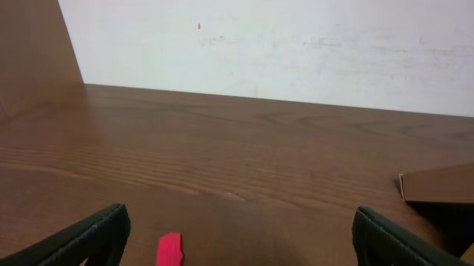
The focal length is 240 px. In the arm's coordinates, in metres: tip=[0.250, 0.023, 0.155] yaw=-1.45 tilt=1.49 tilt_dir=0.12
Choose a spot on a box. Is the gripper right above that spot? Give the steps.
Box: pixel (437, 184)
Going straight down, the gripper lands: below the image
Gap right in the image ≈ 0.227 m
Gap up in the image ≈ 0.138 m
Image right, in the arm's axes = (cos(yaw), sin(yaw)) = (cos(-1.45), sin(-1.45)) = (0.121, -0.993)
Image up, in the arm's axes = (-sin(yaw), cos(yaw)) = (0.993, 0.121)
Move = gap right × image right + gap up × image up = 0.227 × (0.121, -0.993) + 0.138 × (0.993, 0.121) = (0.165, -0.209) m
New position = tip + move = (0.250, 0.023) + (0.165, -0.209) = (0.415, -0.186) m
Length of the move = √(0.165² + (-0.209)²) = 0.266 m
Lined up (within 0.02 m)? 0.266 ≥ 0.02, so no
